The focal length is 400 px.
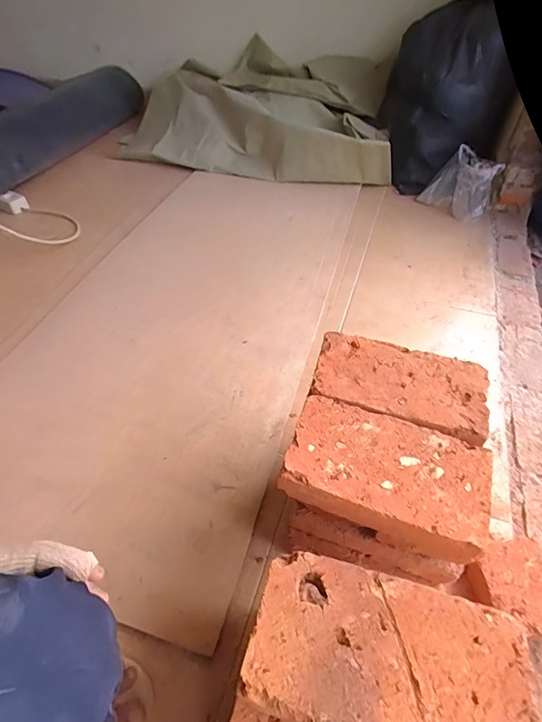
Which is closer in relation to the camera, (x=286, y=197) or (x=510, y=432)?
(x=510, y=432)

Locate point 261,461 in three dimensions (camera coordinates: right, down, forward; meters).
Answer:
(-0.015, 0.164, 0.649)

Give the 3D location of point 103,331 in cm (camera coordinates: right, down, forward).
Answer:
(-35.9, -6.2, 84.8)

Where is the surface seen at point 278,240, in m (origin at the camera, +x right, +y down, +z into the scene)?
(0.020, -0.330, 1.079)

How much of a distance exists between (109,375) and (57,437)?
15.0cm

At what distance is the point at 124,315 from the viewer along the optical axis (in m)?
0.868

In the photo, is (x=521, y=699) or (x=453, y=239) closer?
(x=521, y=699)

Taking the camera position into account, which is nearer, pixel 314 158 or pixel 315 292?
pixel 315 292

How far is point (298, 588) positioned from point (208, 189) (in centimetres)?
124.8

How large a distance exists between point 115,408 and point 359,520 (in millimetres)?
514

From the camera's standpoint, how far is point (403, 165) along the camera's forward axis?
122.4 cm

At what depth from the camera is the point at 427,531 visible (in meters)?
0.347

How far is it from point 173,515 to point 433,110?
1245 mm

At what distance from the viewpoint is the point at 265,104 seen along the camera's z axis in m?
1.285

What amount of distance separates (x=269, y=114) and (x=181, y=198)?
399mm

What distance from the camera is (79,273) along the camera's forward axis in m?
1.002

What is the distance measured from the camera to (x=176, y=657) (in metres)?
0.480

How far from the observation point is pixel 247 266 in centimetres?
101.4

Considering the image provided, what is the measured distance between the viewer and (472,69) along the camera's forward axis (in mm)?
1046

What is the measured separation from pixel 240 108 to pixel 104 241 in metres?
0.649

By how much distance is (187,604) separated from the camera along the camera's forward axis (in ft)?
1.697

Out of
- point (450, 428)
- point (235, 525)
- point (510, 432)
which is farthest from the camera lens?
point (510, 432)

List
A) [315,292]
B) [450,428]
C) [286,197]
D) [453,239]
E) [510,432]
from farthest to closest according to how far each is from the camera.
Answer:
[286,197] → [453,239] → [315,292] → [510,432] → [450,428]
